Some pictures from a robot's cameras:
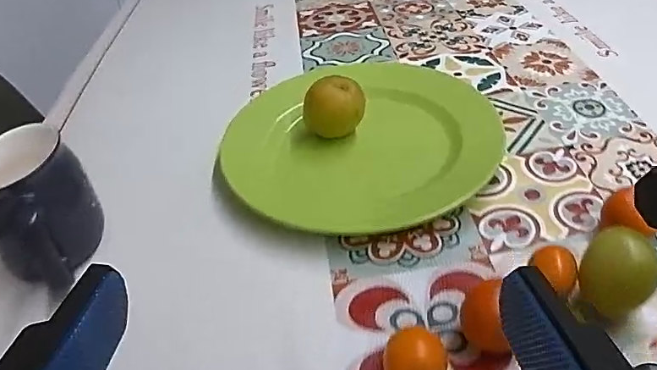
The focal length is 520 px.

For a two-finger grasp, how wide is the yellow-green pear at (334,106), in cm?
roughly 4.8 centimetres
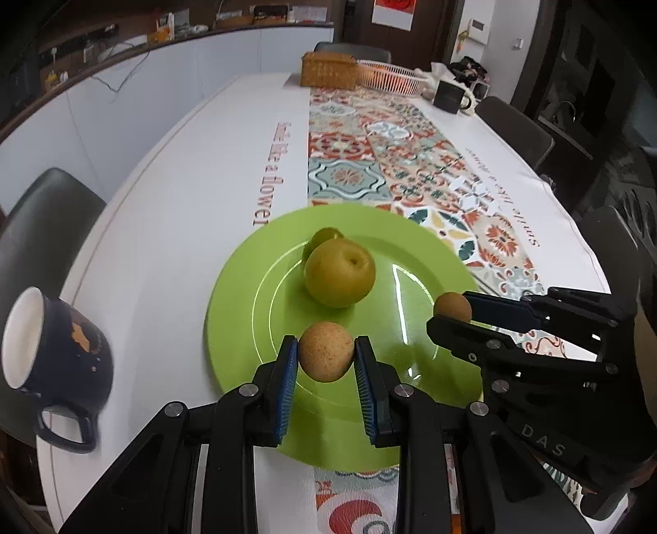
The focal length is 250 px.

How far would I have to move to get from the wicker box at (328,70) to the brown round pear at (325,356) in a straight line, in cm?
roughly 73.0 centimetres
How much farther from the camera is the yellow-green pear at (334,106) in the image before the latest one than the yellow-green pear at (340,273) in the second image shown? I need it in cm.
23.6 centimetres
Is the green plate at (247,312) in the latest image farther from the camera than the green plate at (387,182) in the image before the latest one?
no
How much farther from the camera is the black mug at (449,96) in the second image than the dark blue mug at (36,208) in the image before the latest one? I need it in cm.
24.4 centimetres
